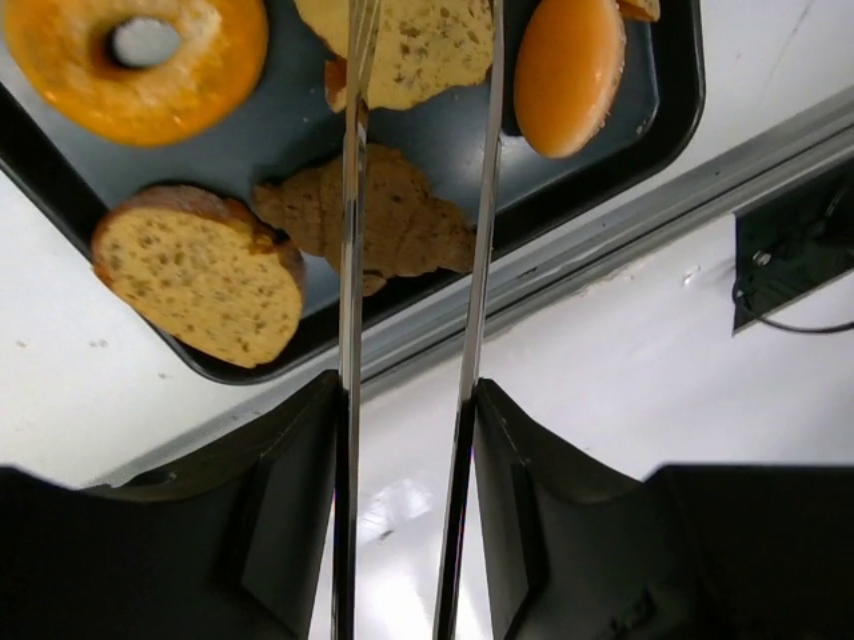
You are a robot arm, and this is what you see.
After mirroring the image horizontally, which of the two has the larger x coordinate, the glazed bun located at <567, 67> or the seeded slice located at <200, 274>?
(a) the seeded slice
(b) the glazed bun
=> (a)
Is pulling the metal rail located at <641, 200> to the right in the photo a way to move it away from the bagel located at <134, 54>?
(a) yes
(b) no
=> (a)
If someone wrongly assumed the bagel located at <134, 54> and the metal rail located at <641, 200> were equally far from the camera, would they overestimate or underestimate how big the bagel located at <134, 54> is compared with the metal rail located at <641, 200>?
(a) underestimate
(b) overestimate
=> (b)
Is this statement true or false: the dark croissant located at <374, 220> is not to the right of the glazed bun located at <567, 67>?
(a) false
(b) true
=> (b)
When laying out callouts, which side of the bagel located at <134, 54>, right or left, is farther from the gripper?
(a) right
(b) left
=> (b)
To move the seeded slice located at <200, 274> onto the spot of the metal rail located at <641, 200> by the shortest path, which way does it go in the image, left or right?
(a) right
(b) left
=> (a)
